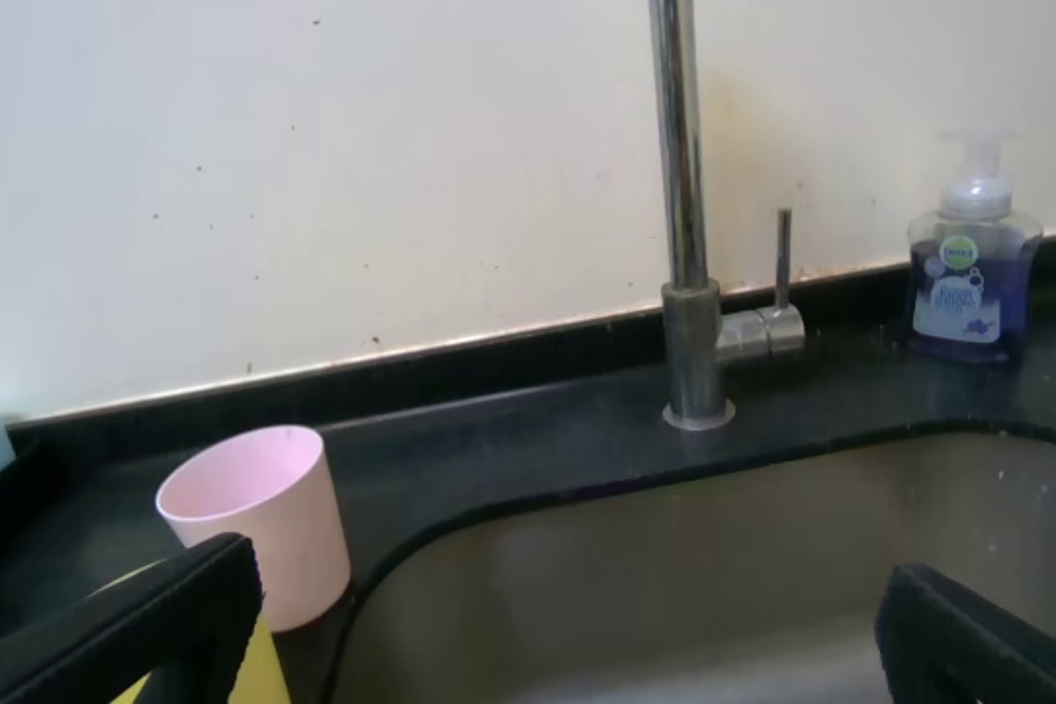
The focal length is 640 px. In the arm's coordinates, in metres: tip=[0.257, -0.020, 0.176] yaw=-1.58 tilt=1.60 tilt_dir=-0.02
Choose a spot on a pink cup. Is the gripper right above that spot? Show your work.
Pink cup: at (247, 472)
Going straight down, the gripper lands: below the picture
Gap right in the picture ~ -0.197 m
Gap up in the picture ~ 0.204 m
Picture right, in the arm's axes = (cos(yaw), sin(yaw)) = (cos(-1.58), sin(-1.58)) = (-0.009, -1.000)
Picture up, in the arm's axes = (-sin(yaw), cos(yaw)) = (1.000, -0.009)
Move = gap right * picture right + gap up * picture up = -0.197 * (-0.009, -1.000) + 0.204 * (1.000, -0.009) = (0.206, 0.195) m
Goal = tip + move = (0.257, -0.020) + (0.206, 0.195) = (0.463, 0.175) m
Distance to move = sqrt(0.206**2 + 0.195**2) = 0.284 m
Lined up (within 0.02 m)? 0.284 >= 0.02, so no
